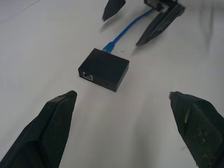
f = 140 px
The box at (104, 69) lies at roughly 18.4 cm from the camera.
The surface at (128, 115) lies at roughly 17.4 cm from the camera.
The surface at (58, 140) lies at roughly 7.0 cm from the camera.
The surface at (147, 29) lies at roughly 19.8 cm from the camera.
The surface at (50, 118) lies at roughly 6.6 cm from the camera.
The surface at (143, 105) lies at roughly 18.0 cm from the camera.
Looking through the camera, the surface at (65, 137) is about 7.7 cm away.
